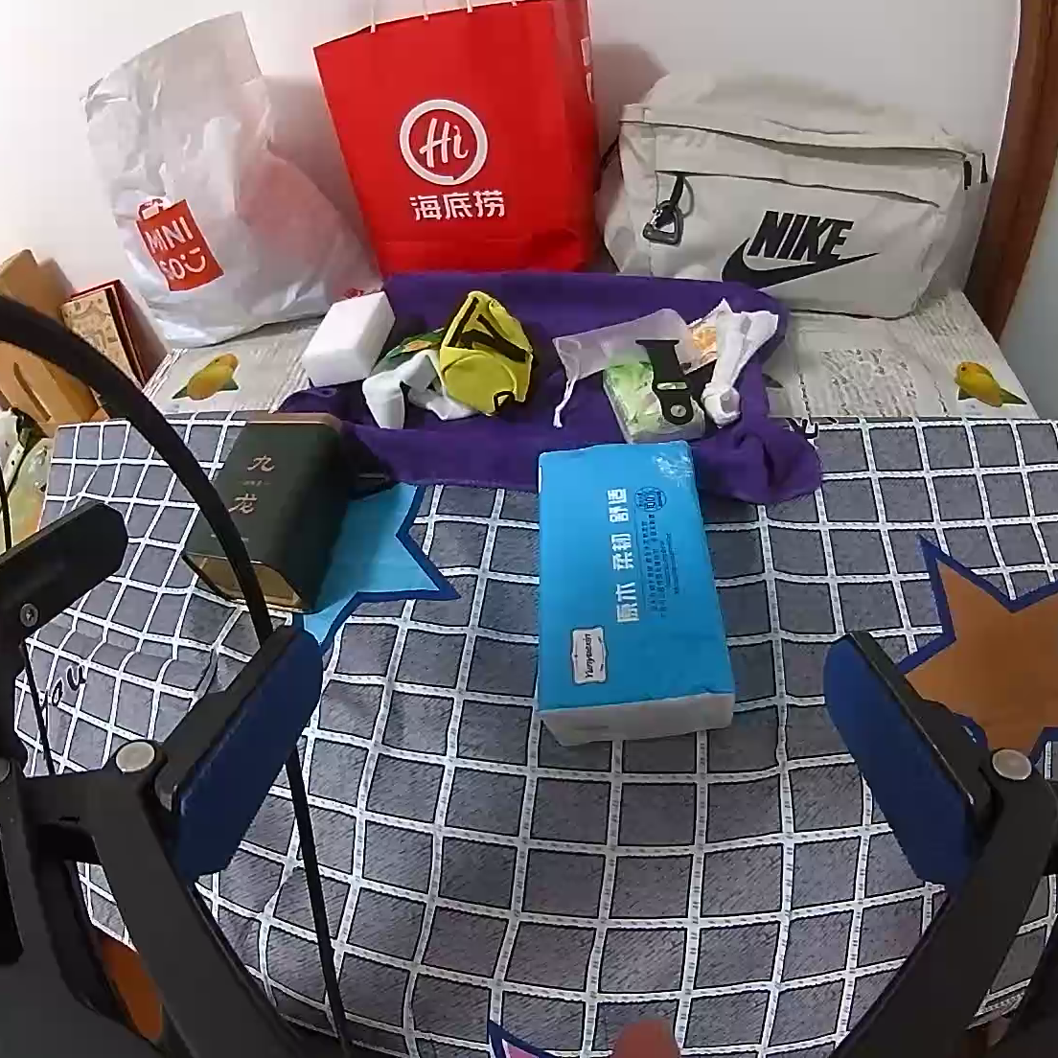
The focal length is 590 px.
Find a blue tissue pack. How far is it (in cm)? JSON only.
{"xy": [631, 581], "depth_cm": 27.8}
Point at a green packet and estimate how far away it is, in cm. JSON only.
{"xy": [638, 402], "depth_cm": 40.1}
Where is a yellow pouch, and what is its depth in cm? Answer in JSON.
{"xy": [486, 352], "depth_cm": 41.9}
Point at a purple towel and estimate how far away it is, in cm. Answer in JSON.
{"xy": [486, 444], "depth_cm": 37.4}
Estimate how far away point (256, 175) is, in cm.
44.0
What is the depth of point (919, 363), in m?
0.455
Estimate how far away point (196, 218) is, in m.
0.426
